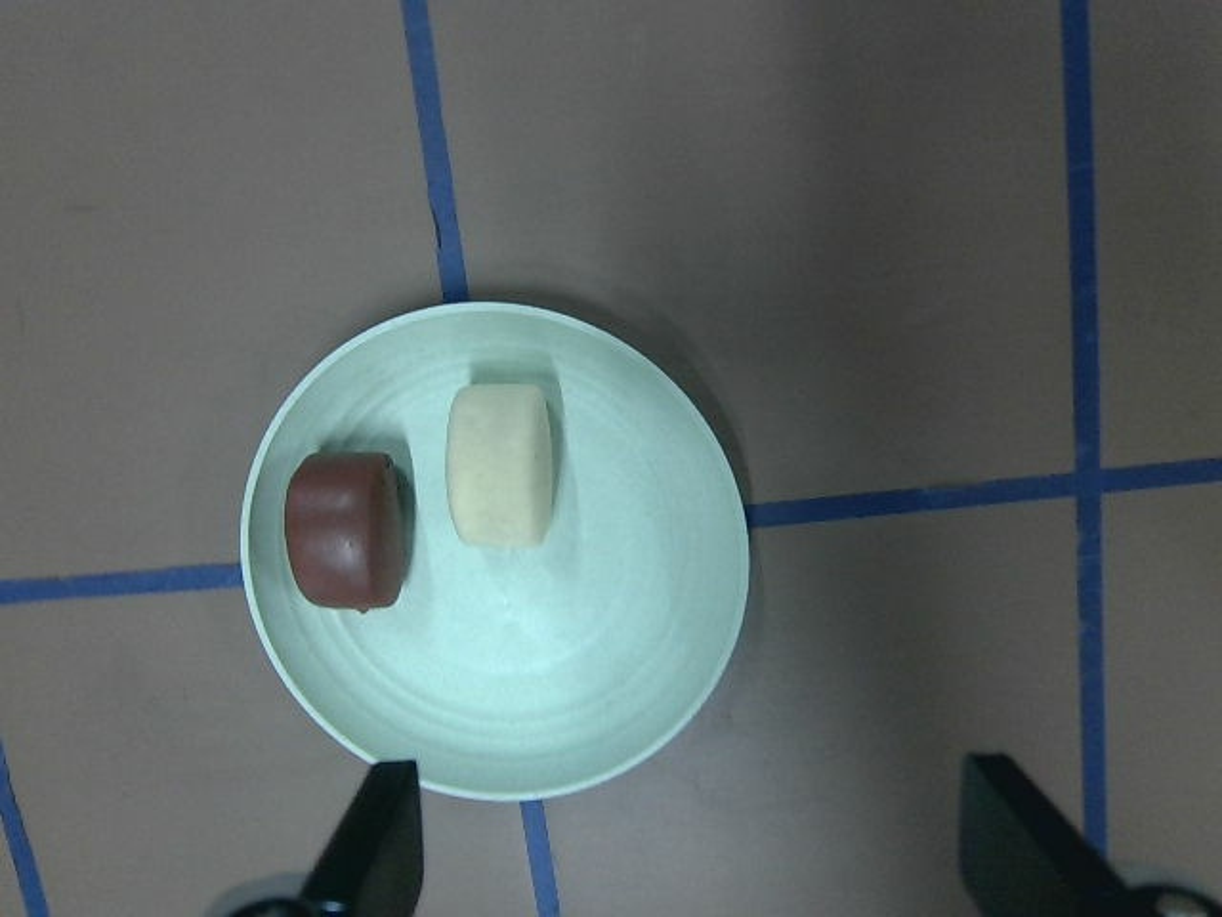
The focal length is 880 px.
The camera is 14 inches above the work surface.
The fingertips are 8 inches off the work surface.
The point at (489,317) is 1 inch above the work surface.
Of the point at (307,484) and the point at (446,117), the point at (307,484) is higher.
